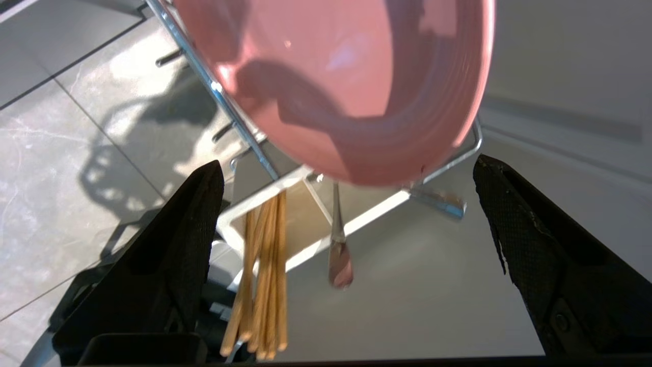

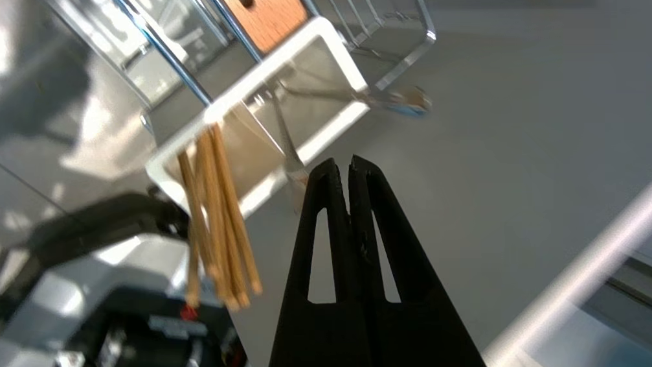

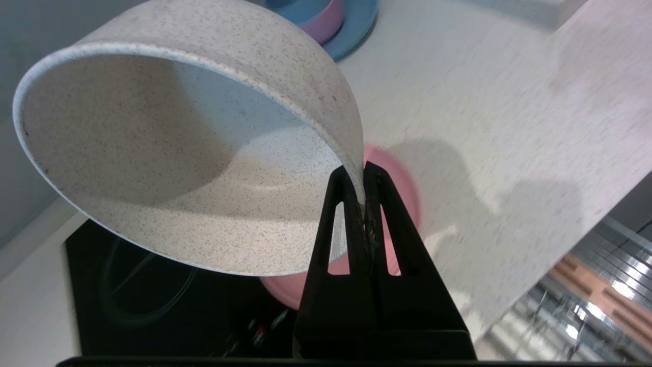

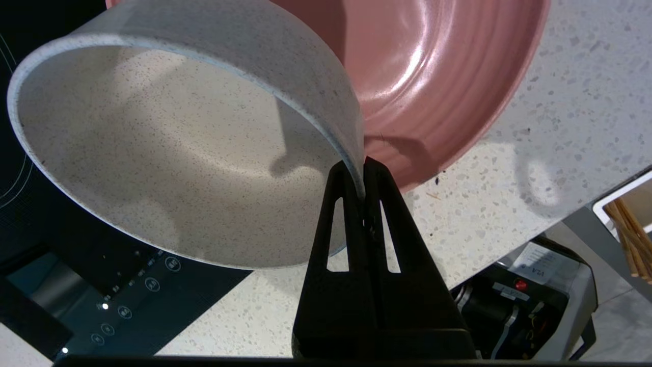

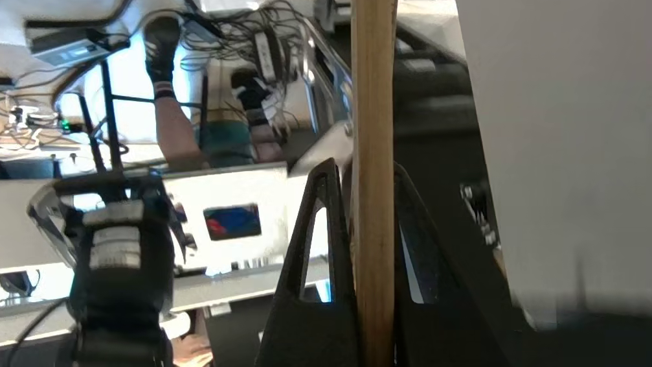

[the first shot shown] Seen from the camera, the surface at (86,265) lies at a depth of 78.3 cm.
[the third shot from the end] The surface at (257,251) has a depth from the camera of 20.4 cm.
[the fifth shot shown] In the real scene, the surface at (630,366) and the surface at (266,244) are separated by 31.7 cm, point to point.
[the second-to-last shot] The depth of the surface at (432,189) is 21.7 cm.
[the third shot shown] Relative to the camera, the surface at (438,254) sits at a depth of 36.4 cm.
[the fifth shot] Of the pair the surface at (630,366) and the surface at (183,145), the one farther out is the surface at (183,145).
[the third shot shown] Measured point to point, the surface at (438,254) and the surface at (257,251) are 23.3 cm apart.
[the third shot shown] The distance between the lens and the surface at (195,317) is 42.4 cm.
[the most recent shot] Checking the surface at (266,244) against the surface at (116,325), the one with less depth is the surface at (116,325).
